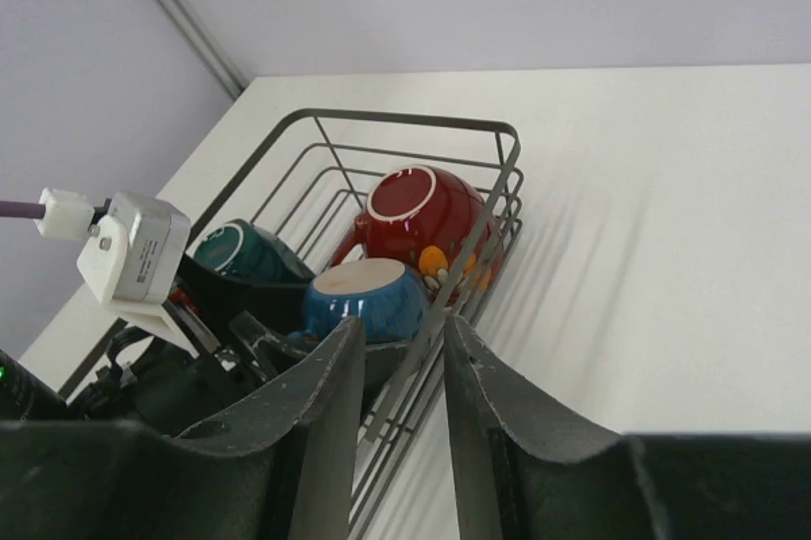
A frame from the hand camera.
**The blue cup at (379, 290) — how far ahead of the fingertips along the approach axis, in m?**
0.111 m

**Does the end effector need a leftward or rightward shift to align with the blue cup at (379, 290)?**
left

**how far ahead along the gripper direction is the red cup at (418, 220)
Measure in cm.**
17.3 cm

